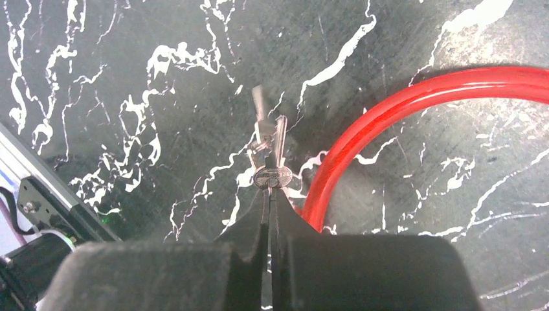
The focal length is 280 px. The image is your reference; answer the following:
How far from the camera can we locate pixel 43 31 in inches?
9.51

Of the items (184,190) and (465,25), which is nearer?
(465,25)

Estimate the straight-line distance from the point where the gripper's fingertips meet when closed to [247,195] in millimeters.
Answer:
67

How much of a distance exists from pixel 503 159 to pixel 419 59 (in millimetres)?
66

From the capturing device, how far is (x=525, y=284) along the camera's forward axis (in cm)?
15.7

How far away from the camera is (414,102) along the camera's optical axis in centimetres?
14.1

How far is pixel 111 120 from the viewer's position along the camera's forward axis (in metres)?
0.246

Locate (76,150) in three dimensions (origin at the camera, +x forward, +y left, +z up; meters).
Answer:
(0.282, 0.201, 0.008)

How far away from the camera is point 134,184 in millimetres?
263

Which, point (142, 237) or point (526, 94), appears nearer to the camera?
point (526, 94)

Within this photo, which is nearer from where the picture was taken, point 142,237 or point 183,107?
point 183,107

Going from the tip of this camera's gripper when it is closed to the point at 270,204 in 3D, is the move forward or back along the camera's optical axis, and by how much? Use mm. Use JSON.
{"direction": "back", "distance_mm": 33}

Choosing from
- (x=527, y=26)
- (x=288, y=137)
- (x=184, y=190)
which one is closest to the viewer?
(x=527, y=26)

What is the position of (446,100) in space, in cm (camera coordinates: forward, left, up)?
(13.8, -8.5, 2.8)

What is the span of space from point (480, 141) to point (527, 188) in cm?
3.3

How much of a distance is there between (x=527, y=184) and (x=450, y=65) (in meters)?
0.072

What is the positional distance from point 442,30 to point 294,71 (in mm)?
77

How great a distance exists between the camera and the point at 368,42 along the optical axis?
14.6cm

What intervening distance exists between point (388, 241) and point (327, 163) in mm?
130

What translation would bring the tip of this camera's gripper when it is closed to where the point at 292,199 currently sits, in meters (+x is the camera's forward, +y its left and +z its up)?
(0.050, -0.020, -0.011)

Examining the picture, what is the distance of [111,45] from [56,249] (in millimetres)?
242

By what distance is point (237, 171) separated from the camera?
0.210 m

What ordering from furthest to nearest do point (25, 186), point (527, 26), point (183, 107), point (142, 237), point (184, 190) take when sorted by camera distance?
point (25, 186), point (142, 237), point (184, 190), point (183, 107), point (527, 26)

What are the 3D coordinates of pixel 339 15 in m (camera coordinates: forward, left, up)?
(0.148, -0.034, 0.075)

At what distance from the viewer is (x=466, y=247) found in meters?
0.163

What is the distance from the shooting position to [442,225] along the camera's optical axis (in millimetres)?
164

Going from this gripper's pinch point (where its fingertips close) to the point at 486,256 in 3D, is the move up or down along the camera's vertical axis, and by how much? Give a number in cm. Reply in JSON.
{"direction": "down", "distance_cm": 3.9}
